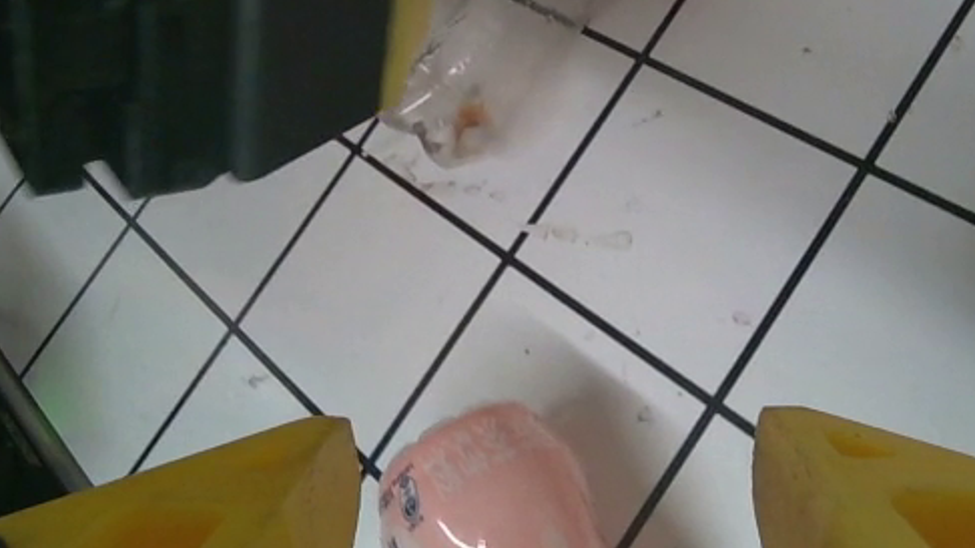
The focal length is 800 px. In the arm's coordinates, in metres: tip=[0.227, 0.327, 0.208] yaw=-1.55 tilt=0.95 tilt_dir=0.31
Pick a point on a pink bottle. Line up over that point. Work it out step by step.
Pink bottle: pixel (496, 536)
Going straight down, the gripper lands at: (776, 500)
Error right in the image ≈ -0.069 m
Error up in the image ≈ -0.010 m
Image right, in the arm's axes = (cos(yaw), sin(yaw)) = (cos(-1.55), sin(-1.55)) = (0.021, -1.000)
Image up, in the arm's axes = (-sin(yaw), cos(yaw)) = (1.000, 0.021)
Move = error right × image right + error up × image up = -0.069 × (0.021, -1.000) + (-0.010) × (1.000, 0.021) = (-0.011, 0.069) m
Target = tip + move = (0.227, 0.327) + (-0.011, 0.069) = (0.216, 0.396) m
Length of the move = √((-0.011)² + 0.069²) = 0.070 m
Lined up already (within 0.02 m)? 0.070 ≥ 0.02, so no
